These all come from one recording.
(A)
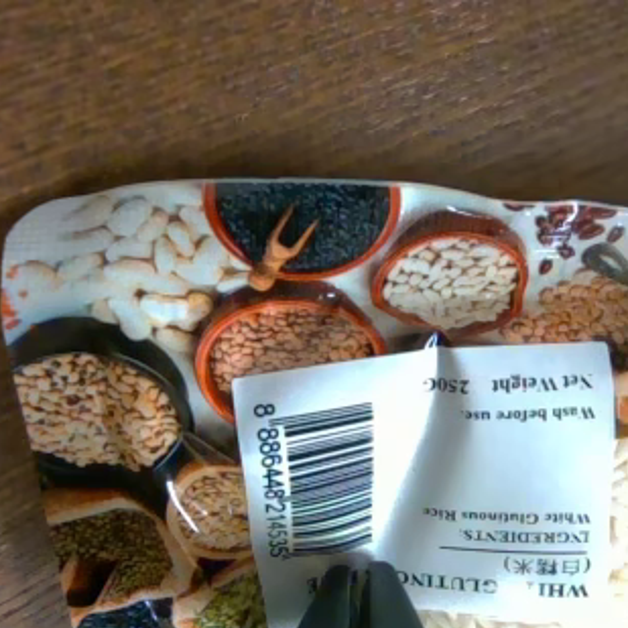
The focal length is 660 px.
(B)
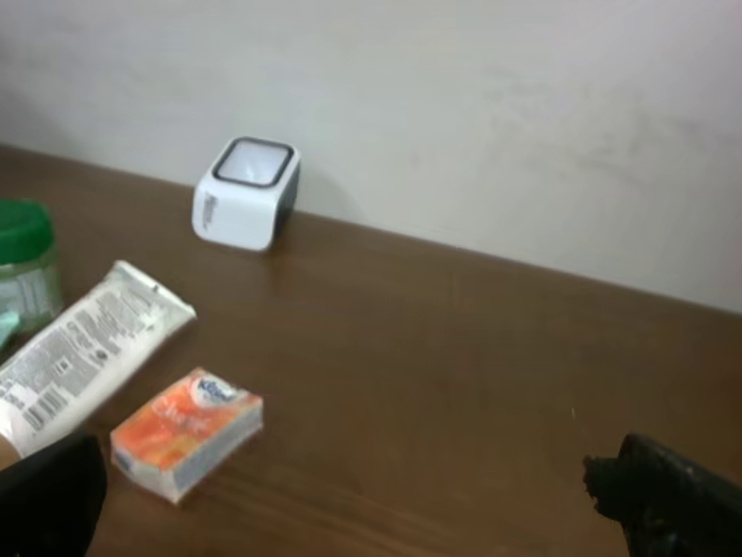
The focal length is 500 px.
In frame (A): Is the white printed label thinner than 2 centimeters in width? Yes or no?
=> No.
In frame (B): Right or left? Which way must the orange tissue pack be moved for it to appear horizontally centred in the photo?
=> Right.
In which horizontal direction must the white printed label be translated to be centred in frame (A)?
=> Left.
